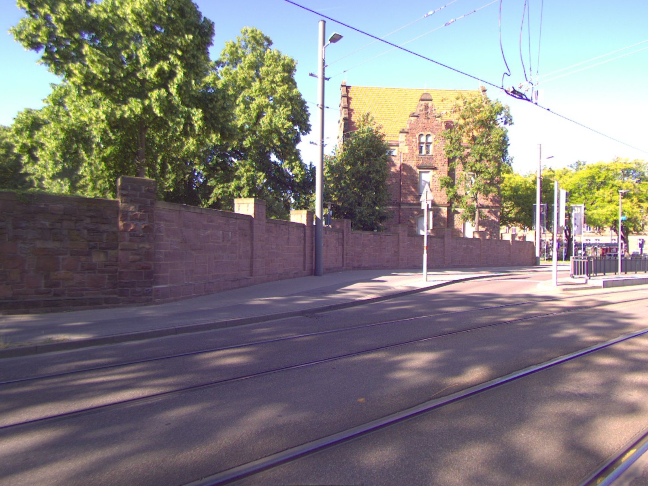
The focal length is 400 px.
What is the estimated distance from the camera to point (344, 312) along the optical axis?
9.12 m

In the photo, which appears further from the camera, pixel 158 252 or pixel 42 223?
pixel 158 252

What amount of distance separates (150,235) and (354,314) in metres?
4.94

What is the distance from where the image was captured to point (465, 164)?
38.9 metres

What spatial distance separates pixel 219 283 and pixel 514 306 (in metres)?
8.00

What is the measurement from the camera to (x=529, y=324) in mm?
7963

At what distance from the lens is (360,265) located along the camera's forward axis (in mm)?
22161

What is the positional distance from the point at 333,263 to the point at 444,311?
35.7 ft

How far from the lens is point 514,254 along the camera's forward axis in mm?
34746

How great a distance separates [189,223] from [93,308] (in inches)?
118

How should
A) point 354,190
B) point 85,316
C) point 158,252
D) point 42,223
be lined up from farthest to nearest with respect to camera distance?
point 354,190 → point 158,252 → point 42,223 → point 85,316

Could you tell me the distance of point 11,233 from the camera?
776 cm

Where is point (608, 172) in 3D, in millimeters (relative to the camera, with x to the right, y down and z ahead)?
(35478, -8407, 49871)

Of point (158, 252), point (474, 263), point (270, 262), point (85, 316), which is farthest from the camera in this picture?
point (474, 263)

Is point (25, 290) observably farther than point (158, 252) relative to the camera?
No

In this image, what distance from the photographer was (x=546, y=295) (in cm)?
1261

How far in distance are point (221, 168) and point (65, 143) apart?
19.2 meters

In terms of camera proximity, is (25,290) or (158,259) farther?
(158,259)

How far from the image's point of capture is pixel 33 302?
787cm

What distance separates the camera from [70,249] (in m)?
8.30

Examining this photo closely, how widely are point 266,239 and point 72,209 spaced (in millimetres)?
6576

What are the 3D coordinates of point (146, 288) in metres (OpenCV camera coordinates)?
(-4.01, 0.99, 9.01)

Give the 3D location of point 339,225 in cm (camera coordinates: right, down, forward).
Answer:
(86, -89, 2113)
